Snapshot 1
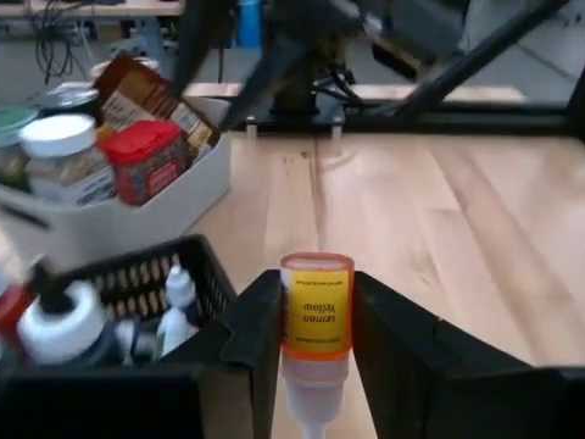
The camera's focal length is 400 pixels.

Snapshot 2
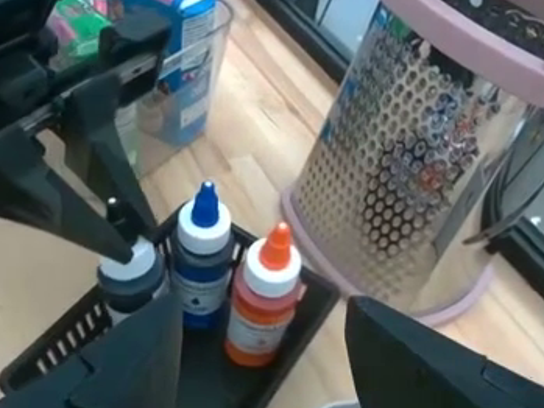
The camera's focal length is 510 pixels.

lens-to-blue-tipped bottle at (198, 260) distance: 10 inches
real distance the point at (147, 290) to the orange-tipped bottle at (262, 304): 2 inches
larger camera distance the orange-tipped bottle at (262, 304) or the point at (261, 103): the point at (261, 103)
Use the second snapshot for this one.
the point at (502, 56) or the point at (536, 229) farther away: the point at (536, 229)
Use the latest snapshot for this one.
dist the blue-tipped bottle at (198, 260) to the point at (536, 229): 11 inches
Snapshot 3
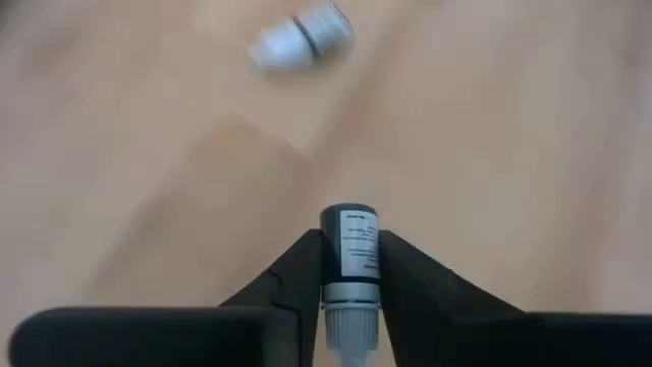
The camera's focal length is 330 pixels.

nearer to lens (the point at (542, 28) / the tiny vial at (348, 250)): the tiny vial at (348, 250)
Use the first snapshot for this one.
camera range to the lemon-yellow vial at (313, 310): 4 inches
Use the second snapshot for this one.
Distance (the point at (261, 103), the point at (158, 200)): 6 inches
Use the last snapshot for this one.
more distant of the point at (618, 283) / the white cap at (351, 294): the point at (618, 283)
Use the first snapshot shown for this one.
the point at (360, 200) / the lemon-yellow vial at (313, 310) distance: 12 inches
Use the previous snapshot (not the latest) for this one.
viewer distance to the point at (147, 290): 9 inches
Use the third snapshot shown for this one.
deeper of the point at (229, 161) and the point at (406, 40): the point at (406, 40)
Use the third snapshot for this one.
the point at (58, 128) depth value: 6 inches
